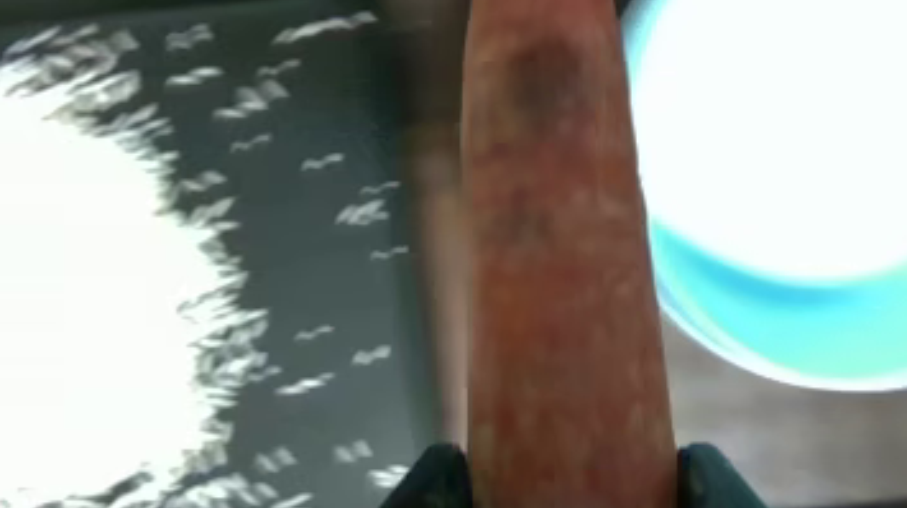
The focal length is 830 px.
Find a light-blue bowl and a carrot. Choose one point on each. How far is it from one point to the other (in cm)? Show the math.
Light-blue bowl: pixel (898, 325), depth ≈ 22.2 cm
Carrot: pixel (573, 470), depth ≈ 7.8 cm
Offset in the image plane ≈ 9.0 cm
Depth offset = 22.2 − 7.8 = 14.4 cm
Total distance = √(offset in the image plane² + depth offset²) = √(9.0² + 14.4²) = 17.0 cm
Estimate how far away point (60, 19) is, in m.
0.235
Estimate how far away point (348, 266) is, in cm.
23.7
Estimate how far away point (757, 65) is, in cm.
23.4
